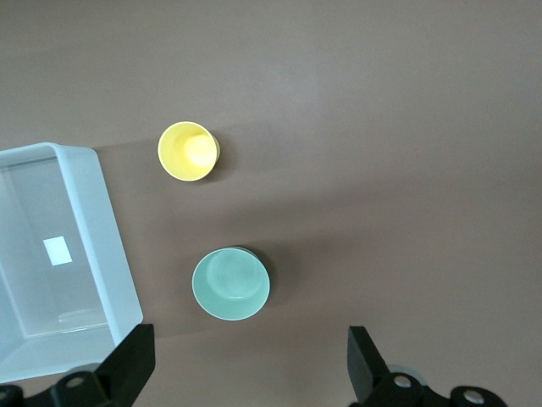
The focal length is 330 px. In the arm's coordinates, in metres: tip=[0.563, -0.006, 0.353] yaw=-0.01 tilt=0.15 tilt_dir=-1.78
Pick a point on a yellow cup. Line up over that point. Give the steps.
Yellow cup: pixel (187, 153)
Where the gripper would land: (273, 192)
Offset right in the image ≈ -0.133 m
Offset up in the image ≈ 0.065 m
Image right, in the arm's axes = (cos(yaw), sin(yaw)) = (cos(-0.01), sin(-0.01)) = (1.000, -0.010)
Image up, in the arm's axes = (-sin(yaw), cos(yaw)) = (0.010, 1.000)
Move = offset right * image right + offset up * image up = -0.133 * (1.000, -0.010) + 0.065 * (0.010, 1.000) = (-0.132, 0.066) m
Goal = tip + move = (0.563, -0.006) + (-0.132, 0.066) = (0.431, 0.060) m
Length of the move = sqrt((-0.132)^2 + 0.066^2) = 0.148 m
Lined up before moving (within 0.02 m)? 0.148 >= 0.02, so no
